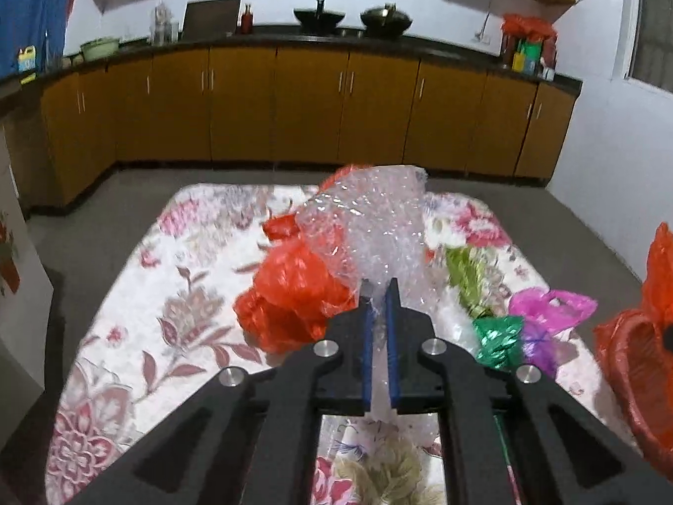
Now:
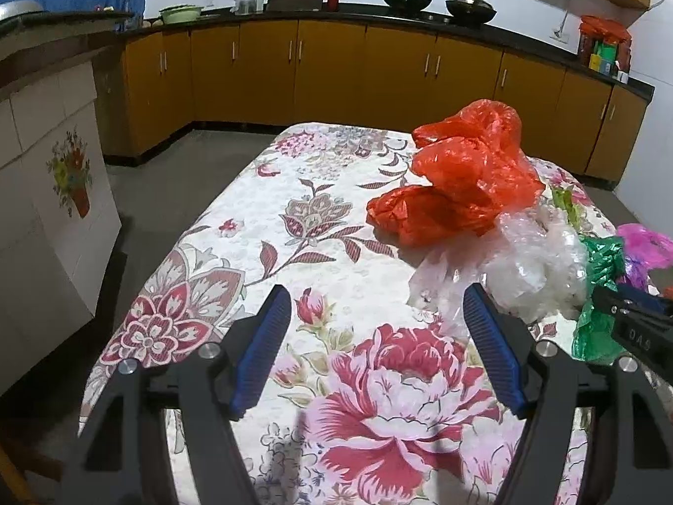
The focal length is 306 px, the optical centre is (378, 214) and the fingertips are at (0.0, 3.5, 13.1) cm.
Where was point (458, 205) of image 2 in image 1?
[305, 323]
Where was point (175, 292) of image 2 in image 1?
[82, 409]
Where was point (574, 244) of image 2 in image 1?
[462, 336]
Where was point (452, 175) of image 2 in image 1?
[291, 299]
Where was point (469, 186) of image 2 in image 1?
[311, 309]
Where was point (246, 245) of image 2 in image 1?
[131, 357]
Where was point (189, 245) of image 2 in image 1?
[85, 358]
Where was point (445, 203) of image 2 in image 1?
[296, 316]
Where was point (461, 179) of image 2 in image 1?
[301, 304]
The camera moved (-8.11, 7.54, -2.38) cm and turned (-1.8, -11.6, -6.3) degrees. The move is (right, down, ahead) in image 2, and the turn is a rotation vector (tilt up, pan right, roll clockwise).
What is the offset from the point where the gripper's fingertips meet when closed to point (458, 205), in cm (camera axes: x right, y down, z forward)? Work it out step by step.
In image 1: (305, 323)
Lens distortion: small
Without the rotation = (305, 323) rotated by (1.8, 11.6, 6.3) degrees = (358, 304)
Shift in x = 358 - 458 = -100 px
Pixels from centre = 358 - 378 = -20 px
Depth = (focal length * move right - pixels from centre * move ahead) / shift = (306 * (-8.11) - (-20) * (-2.38)) / (-100) = (-2481.66 - 47.6) / (-100) = -2529.26 / (-100) = 25.3 cm
Right of the camera ≈ 6.8 cm
Down from the camera ≈ -0.7 cm
Offset = (right, down, depth) - fingertips = (6.8, -0.7, 25.3) - (0.0, 3.5, 13.1) = (6.8, -4.2, 12.2) cm
If I closed now, would that point be between the fingertips? no
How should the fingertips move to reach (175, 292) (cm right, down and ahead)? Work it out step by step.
In image 1: (82, 409)
Lens distortion: too large to triangulate
Depth by eye ≈ 20.1 cm
Right of the camera ≈ -16.4 cm
Down from the camera ≈ 6.3 cm
Offset = (right, down, depth) - fingertips = (-16.4, 6.3, 20.1) - (0.0, 3.5, 13.1) = (-16.4, 2.8, 7.0) cm
If I closed now, would that point be between the fingertips? no
